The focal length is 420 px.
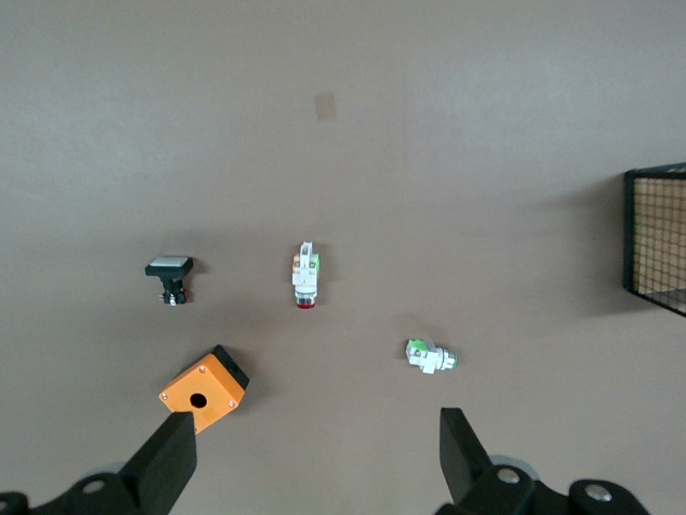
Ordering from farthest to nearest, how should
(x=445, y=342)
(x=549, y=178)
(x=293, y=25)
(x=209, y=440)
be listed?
(x=209, y=440), (x=445, y=342), (x=549, y=178), (x=293, y=25)

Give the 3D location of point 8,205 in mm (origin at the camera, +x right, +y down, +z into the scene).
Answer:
(-440, -74, 535)

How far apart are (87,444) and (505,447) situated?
62.2 centimetres

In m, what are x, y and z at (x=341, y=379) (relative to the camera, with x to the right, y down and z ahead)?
(-0.007, 0.165, 0.585)

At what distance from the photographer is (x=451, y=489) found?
132 mm

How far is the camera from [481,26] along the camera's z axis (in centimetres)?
47.8

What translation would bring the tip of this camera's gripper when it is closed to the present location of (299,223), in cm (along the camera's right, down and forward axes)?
(-5.0, -11.2, 37.1)

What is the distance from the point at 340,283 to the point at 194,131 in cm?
26.4

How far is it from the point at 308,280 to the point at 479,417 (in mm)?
324

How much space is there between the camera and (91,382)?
59.2 centimetres

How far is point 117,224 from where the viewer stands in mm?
538

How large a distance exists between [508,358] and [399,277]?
0.194 m

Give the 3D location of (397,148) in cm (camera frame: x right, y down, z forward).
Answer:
(6.2, -14.0, 51.1)

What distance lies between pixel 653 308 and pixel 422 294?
312mm

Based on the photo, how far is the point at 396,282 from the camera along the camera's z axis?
55.2 cm

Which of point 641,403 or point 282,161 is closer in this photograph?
point 282,161

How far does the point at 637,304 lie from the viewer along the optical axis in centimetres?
55.3

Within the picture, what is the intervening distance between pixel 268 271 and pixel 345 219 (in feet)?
0.406

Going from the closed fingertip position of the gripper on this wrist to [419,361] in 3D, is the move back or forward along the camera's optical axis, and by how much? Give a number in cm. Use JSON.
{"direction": "forward", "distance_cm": 37.4}

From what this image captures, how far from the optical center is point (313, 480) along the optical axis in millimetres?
626

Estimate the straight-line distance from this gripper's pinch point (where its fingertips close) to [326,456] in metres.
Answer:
0.505

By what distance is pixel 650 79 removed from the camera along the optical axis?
489mm

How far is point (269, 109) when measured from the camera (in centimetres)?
50.2

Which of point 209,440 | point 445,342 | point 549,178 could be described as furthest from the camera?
point 209,440

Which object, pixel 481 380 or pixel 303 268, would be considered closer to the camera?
pixel 303 268

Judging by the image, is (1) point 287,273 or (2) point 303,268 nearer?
(2) point 303,268

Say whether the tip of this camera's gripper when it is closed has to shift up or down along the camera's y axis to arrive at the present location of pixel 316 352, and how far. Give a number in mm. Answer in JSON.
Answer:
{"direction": "down", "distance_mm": 63}
